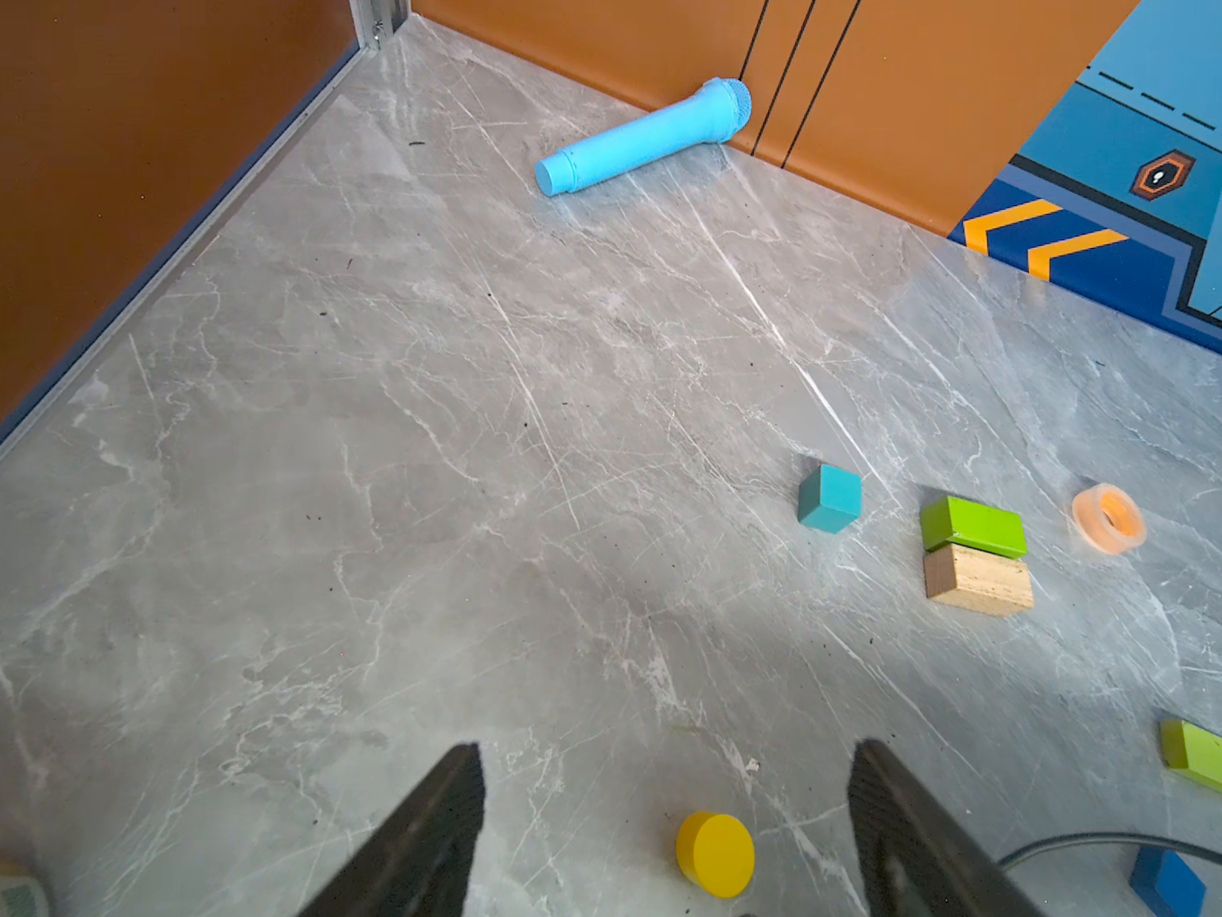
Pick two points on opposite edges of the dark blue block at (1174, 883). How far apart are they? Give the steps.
Actual size ≈ 3.4 cm
Edges: (1147, 907), (1191, 870)
Size in the image = sqrt((1191 - 1147)^2 + (907 - 870)^2) = 57 px
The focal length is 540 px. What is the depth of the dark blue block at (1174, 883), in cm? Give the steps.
Depth = focal length * actual size / size in the image = 540 * 3.4 / 57 = 32.2 cm
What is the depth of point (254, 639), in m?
0.258
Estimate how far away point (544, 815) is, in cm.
25.9
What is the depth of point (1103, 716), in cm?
36.7
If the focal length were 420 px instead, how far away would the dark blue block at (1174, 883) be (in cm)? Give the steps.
Depth = focal length * actual size / size in the image = 420 * 3.4 / 57 = 25.1 cm
